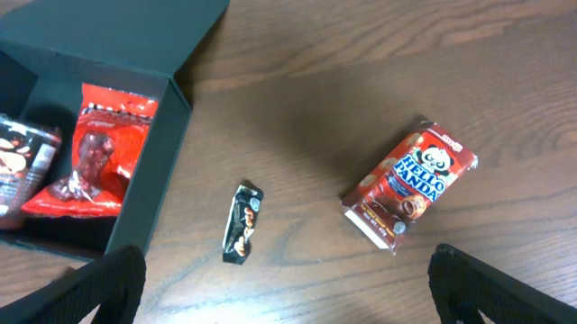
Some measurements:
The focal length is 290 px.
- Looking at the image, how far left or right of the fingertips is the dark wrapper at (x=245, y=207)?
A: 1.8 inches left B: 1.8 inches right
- A
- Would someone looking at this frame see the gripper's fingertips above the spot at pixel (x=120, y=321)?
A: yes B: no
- A
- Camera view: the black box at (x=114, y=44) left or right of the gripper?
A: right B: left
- B
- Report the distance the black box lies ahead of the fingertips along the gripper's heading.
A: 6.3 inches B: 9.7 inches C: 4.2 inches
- B
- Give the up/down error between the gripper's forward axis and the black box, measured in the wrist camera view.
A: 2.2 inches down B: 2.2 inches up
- B
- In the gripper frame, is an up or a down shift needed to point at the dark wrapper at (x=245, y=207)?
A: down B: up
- A
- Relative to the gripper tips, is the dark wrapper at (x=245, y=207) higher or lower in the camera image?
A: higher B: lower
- A
